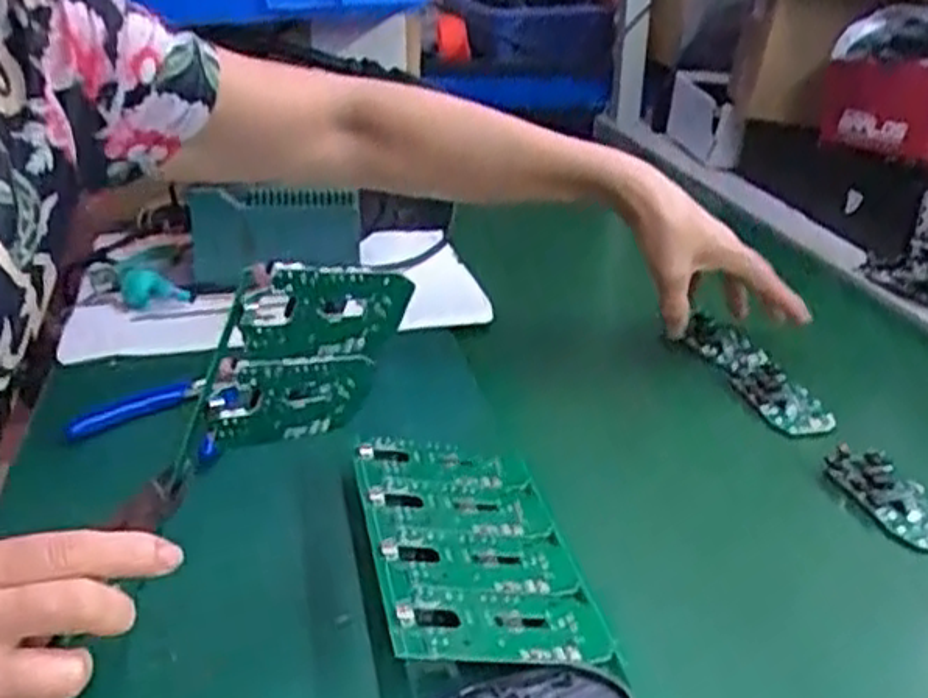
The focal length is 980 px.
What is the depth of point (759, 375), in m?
0.712
